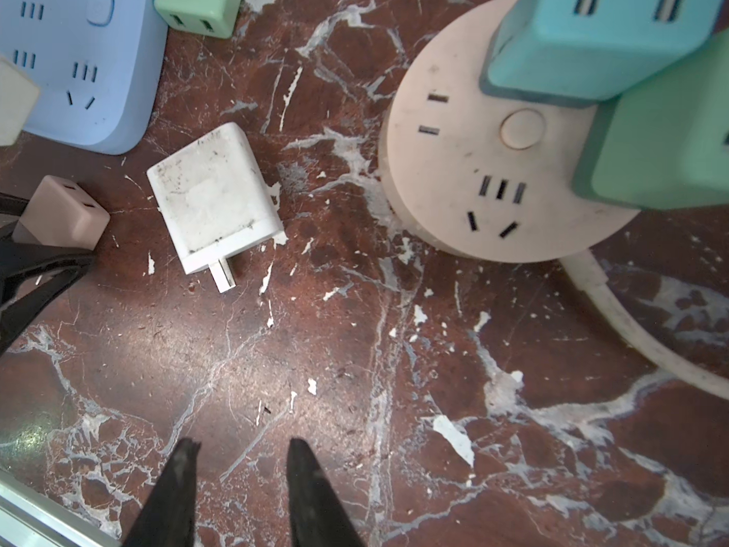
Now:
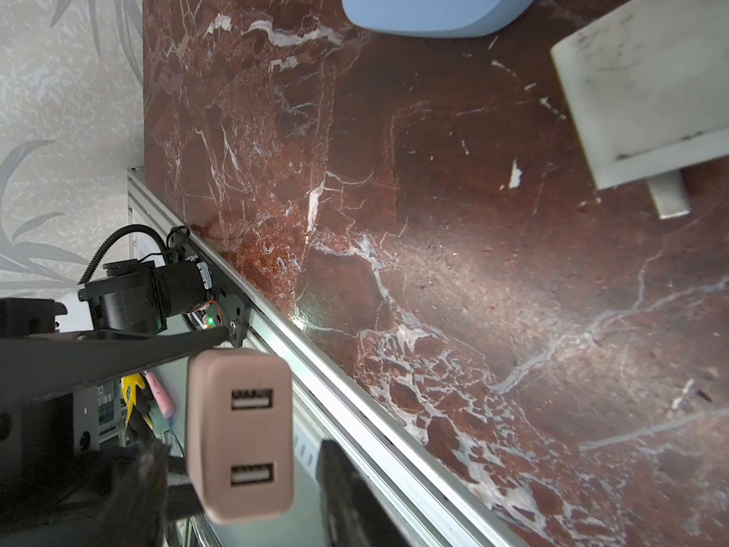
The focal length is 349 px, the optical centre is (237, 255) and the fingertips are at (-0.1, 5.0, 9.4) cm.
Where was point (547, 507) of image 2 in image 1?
[211, 546]
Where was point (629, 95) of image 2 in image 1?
[188, 211]
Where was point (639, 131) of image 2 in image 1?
[196, 235]
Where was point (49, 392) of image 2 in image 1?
out of view
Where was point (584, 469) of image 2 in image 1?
[225, 497]
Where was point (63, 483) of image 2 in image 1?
out of view
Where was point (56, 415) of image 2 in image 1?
out of view
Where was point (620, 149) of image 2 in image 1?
[190, 246]
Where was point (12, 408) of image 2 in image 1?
out of view
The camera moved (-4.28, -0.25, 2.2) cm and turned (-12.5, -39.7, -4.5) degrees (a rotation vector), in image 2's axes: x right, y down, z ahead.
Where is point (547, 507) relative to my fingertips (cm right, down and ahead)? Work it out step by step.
Same point in image 1: (211, 546)
Lens distortion: small
Without the rotation = (211, 546) rotated by (12.5, 39.7, 4.5) degrees = (445, 478)
Shift in x = 445 - 547 = -102 px
Pixels from centre = 445 - 237 = 208 px
Depth = (focal length * move right - pixels from centre * move ahead) / shift = (349 * (-4.28) - 208 * 2.2) / (-102) = (-1493.72 - 457.6) / (-102) = -1951.32 / (-102) = 19.1 cm
Right of the camera: about 17.1 cm
Down from the camera: about 12.9 cm
From the fingertips = (right, down, depth) - fingertips = (17.1, 12.9, 19.1) - (-0.1, 5.0, 9.4) = (17.2, 7.9, 9.7) cm
Between the fingers? no
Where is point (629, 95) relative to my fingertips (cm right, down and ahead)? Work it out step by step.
Same point in image 1: (188, 211)
Lens distortion: small
Without the rotation = (188, 211) rotated by (12.5, 39.7, 4.5) degrees = (468, 118)
Shift in x = 468 - 629 = -161 px
Pixels from centre = 468 - 237 = 231 px
Depth = (focal length * move right - pixels from centre * move ahead) / shift = (349 * (-4.28) - 231 * 2.2) / (-161) = (-1493.72 - 508.2) / (-161) = -2001.92 / (-161) = 12.4 cm
Right of the camera: about 14.0 cm
Down from the camera: about -5.4 cm
From the fingertips = (right, down, depth) - fingertips = (14.0, -5.4, 12.4) - (-0.1, 5.0, 9.4) = (14.1, -10.4, 3.0) cm
Between the fingers? no
